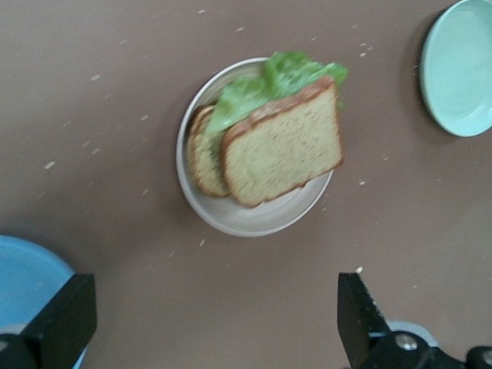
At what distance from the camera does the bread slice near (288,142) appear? It's 44 centimetres away.
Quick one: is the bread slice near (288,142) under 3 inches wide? no
